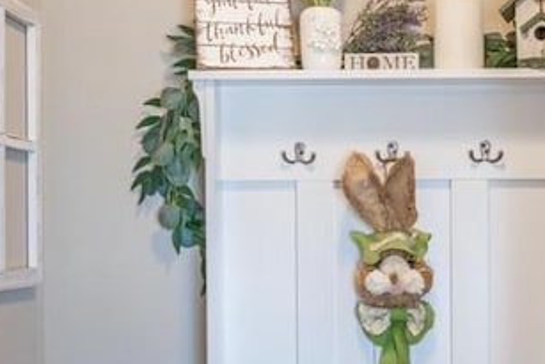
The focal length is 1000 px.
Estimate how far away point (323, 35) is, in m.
2.11
